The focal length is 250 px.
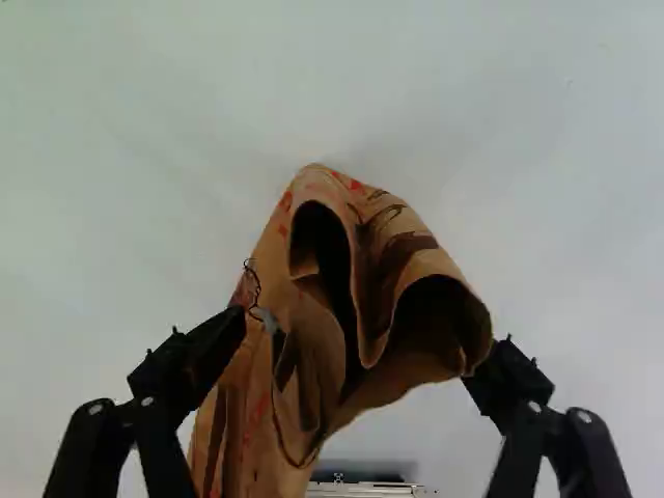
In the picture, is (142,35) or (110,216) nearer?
(142,35)

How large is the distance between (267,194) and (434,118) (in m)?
0.277

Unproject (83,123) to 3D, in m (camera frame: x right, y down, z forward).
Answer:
(-0.392, -0.202, 0.363)

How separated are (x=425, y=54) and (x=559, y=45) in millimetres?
189

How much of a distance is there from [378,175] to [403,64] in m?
0.149

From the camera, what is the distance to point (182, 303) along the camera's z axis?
1.516ft

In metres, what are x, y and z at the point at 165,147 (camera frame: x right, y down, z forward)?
(-0.269, -0.167, 0.375)

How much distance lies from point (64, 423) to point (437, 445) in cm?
90.3

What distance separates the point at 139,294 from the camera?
0.456 meters

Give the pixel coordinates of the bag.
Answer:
[338, 208]

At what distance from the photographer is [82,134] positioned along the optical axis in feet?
1.205

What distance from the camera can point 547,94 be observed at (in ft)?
1.146

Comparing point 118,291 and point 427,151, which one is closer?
point 427,151

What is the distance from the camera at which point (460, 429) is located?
559 millimetres

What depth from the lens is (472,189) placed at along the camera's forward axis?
0.393 m

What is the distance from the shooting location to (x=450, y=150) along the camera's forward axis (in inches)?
14.78

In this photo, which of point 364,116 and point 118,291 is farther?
point 118,291

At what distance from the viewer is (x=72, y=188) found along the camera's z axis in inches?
15.50
